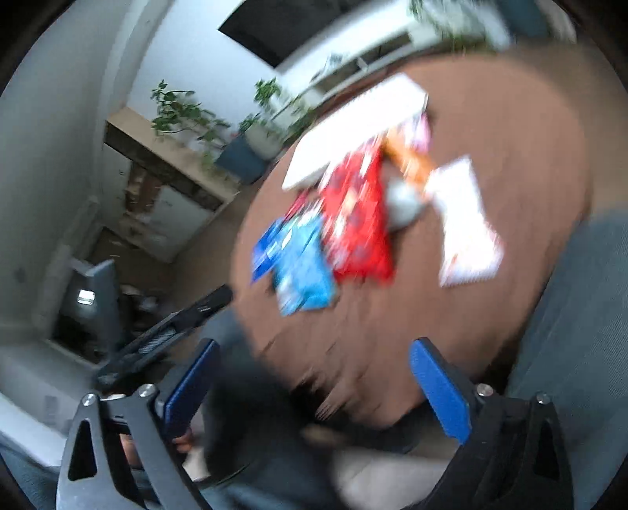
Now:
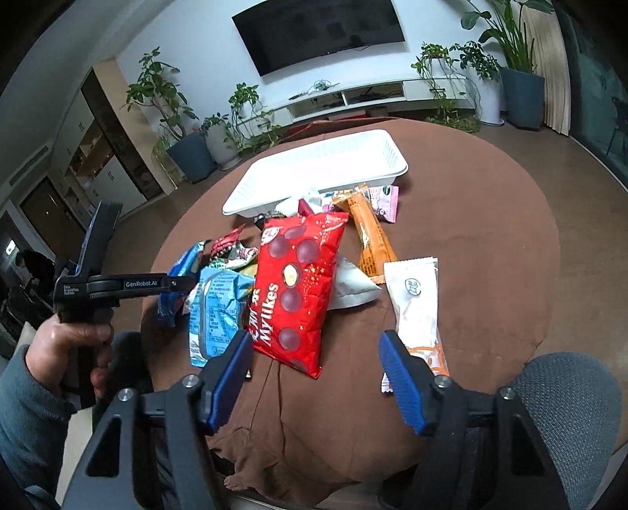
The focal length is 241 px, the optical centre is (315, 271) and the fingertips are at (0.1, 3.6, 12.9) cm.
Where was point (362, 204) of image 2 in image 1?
[396, 143]
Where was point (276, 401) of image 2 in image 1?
[362, 308]
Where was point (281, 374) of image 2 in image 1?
[364, 286]
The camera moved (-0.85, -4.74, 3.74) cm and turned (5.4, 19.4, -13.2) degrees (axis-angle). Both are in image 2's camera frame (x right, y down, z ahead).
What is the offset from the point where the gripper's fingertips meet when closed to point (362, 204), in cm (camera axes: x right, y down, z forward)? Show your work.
Same point in image 1: (396, 143)
Lens distortion: too large to triangulate
Depth by eye ≈ 23.6 cm
Right of the camera ≈ 4.9 cm
Down from the camera ≈ -6.9 cm
Offset = (right, down, depth) - fingertips = (4.9, -6.9, 23.6) - (0.1, 3.6, 12.9) = (4.8, -10.5, 10.7) cm
If I closed now, would that point be between the fingertips? no
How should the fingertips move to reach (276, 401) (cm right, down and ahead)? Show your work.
Same point in image 1: (362, 308)
Lens distortion: too large to triangulate
Depth by eye ≈ 16.7 cm
Right of the camera ≈ -3.1 cm
Down from the camera ≈ 10.1 cm
Offset = (right, down, depth) - fingertips = (-3.1, 10.1, 16.7) - (0.1, 3.6, 12.9) = (-3.2, 6.5, 3.8) cm
If I closed now, would that point be between the fingertips? no
